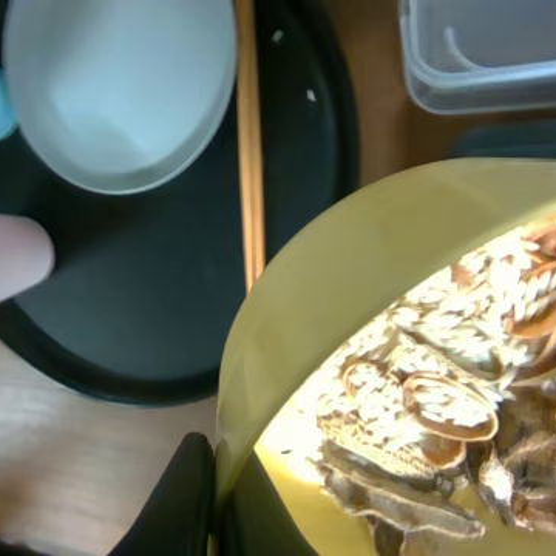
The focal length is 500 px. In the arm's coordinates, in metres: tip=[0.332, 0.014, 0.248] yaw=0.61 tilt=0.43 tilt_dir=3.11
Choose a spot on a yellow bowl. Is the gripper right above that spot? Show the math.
Yellow bowl: at (376, 292)
Where the gripper would land: (350, 267)
Gap right in the image ~ 0.028 m
Gap up in the image ~ 0.037 m (as if seen from straight overhead; perspective puts the point's pixel below the landing spot)
Image right, in the arm's axes = (cos(yaw), sin(yaw)) = (cos(0.61), sin(0.61)) = (0.820, 0.573)
Image up, in the arm's axes = (-sin(yaw), cos(yaw)) = (-0.573, 0.820)
Move = gap right * image right + gap up * image up = 0.028 * (0.820, 0.573) + 0.037 * (-0.573, 0.820) = (0.002, 0.046) m
Target = tip + move = (0.332, 0.014) + (0.002, 0.046) = (0.334, 0.060) m
Distance to move = sqrt(0.002**2 + 0.046**2) = 0.046 m
Lined up (within 0.02 m)? 0.046 >= 0.02, so no
